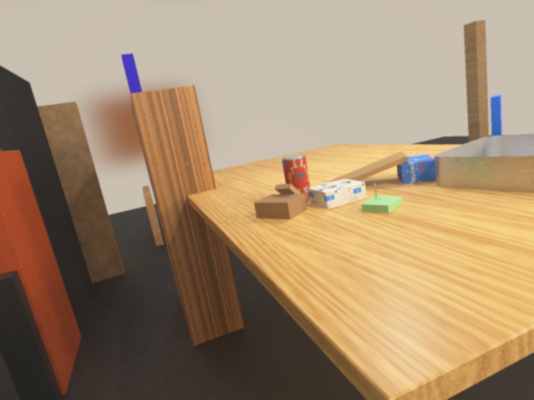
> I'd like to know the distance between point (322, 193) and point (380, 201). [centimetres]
14
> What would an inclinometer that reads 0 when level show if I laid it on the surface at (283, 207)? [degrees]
89
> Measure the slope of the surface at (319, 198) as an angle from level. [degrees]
90
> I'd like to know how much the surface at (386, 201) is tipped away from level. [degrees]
1
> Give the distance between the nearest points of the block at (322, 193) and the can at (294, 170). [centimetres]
3
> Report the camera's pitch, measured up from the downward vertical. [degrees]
77
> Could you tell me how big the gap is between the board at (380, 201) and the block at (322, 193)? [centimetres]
6
